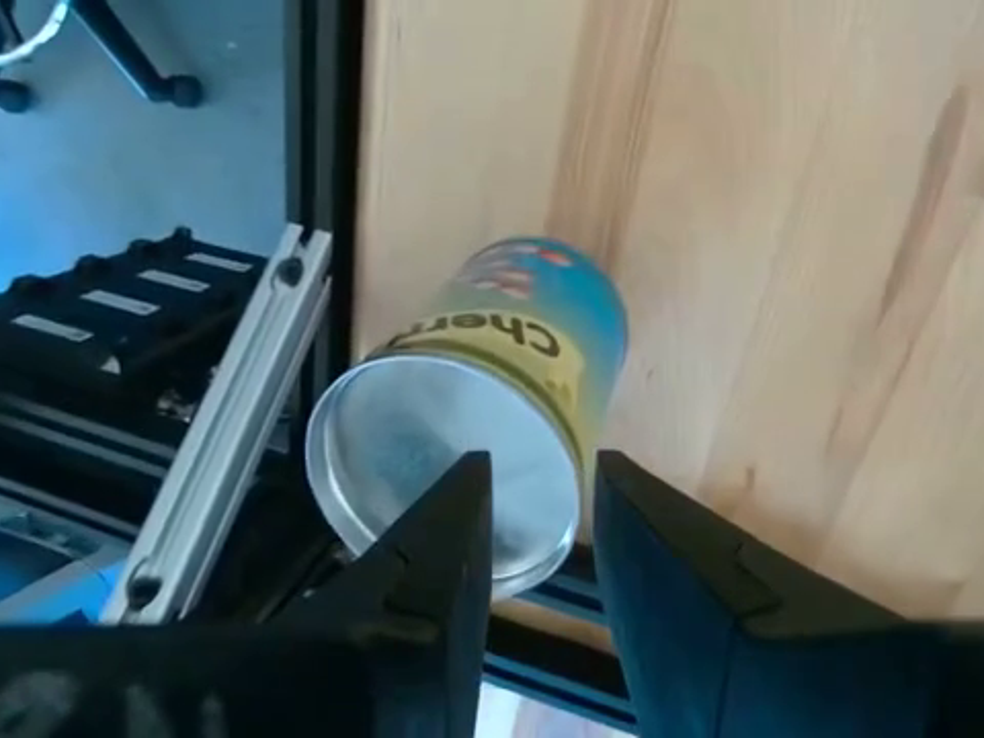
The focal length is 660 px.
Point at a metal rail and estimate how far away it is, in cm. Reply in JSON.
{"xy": [226, 452], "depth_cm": 22.1}
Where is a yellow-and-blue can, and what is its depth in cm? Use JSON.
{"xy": [503, 390], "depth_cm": 13.5}
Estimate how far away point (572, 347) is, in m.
0.164
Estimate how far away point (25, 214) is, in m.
1.340
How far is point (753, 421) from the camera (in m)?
0.225
